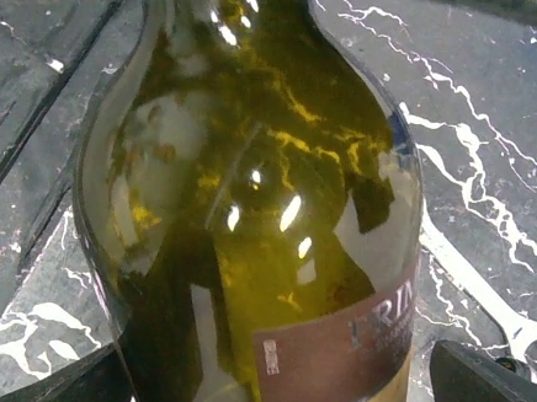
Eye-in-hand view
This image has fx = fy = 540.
Would you say the label @ (333, 360) is less than 7cm from the gripper's fingertips?
Answer:
Yes.
Advance the TCP 7cm along its approach direction: would it remain short of the wrench?
Answer:
Yes.
Sideways distance, fingertips to the wine bottle @ (250, 189)? (Unit: centimetres)
Answer:
0.4 left
